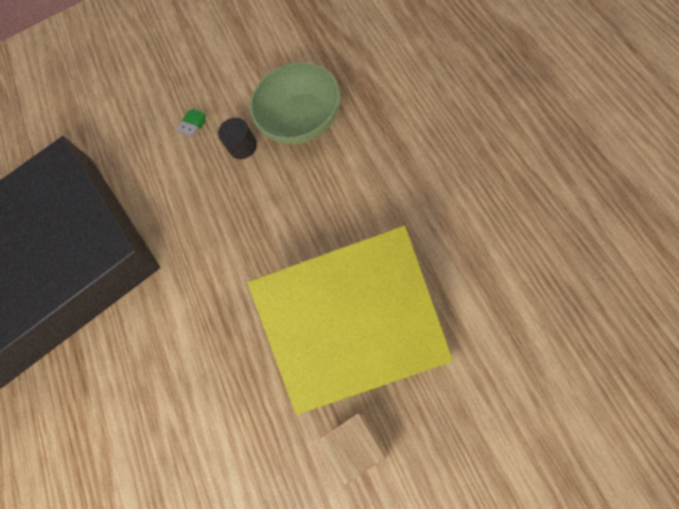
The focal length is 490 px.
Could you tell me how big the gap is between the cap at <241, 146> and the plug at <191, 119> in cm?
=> 3.9
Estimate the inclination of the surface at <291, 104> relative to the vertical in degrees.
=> 89
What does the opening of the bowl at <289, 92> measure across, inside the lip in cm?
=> 8.5
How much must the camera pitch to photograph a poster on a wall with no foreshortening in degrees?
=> 68
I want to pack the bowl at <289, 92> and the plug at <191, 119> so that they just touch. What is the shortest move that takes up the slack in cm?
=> 6.2
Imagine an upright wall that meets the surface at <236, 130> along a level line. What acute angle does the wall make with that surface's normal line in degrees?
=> 0
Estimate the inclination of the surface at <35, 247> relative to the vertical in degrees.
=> 90
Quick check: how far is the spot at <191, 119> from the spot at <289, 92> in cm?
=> 10.7
